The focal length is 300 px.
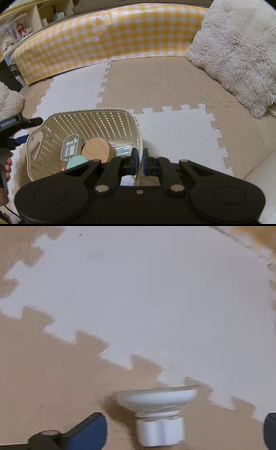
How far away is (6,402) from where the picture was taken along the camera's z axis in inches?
6.71

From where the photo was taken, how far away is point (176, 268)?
1.047ft

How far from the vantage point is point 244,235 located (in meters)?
0.42

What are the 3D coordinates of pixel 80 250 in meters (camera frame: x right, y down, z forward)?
(-0.058, -0.084, 0.276)

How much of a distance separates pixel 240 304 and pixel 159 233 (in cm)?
13.0

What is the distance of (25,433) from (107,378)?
0.07 meters

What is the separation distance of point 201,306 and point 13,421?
0.21 metres

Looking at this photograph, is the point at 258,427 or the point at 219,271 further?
the point at 219,271

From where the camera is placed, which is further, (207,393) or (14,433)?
(207,393)

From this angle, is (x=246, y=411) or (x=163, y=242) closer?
(x=246, y=411)

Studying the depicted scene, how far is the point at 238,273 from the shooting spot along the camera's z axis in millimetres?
371

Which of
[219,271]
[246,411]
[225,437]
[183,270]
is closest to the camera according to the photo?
[225,437]

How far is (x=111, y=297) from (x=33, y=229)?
0.11 meters

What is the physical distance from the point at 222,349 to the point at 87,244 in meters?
0.17

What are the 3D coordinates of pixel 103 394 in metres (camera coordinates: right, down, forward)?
(-0.024, 0.038, 0.201)

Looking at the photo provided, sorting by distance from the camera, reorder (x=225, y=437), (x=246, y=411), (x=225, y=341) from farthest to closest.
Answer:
1. (x=225, y=341)
2. (x=246, y=411)
3. (x=225, y=437)

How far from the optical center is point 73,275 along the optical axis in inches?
9.99

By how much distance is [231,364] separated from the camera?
10.50 inches

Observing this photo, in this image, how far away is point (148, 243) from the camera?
32.8cm

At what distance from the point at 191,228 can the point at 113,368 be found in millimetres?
263

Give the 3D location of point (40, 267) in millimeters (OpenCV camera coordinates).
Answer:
(-86, -60, 244)

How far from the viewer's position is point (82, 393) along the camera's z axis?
19.5 cm

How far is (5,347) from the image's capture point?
0.19 m
